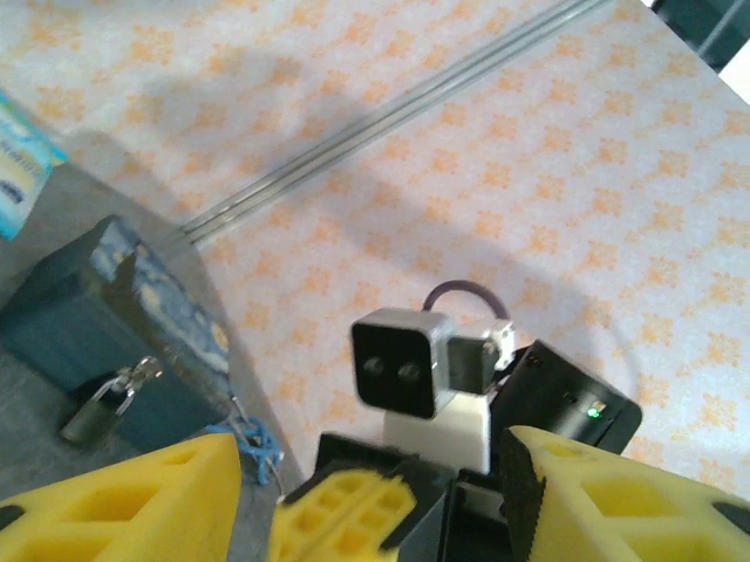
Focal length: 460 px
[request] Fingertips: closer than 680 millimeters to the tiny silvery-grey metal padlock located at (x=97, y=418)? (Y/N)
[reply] Y.
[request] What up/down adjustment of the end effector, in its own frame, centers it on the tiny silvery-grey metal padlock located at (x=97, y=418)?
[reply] 158 millimeters down.
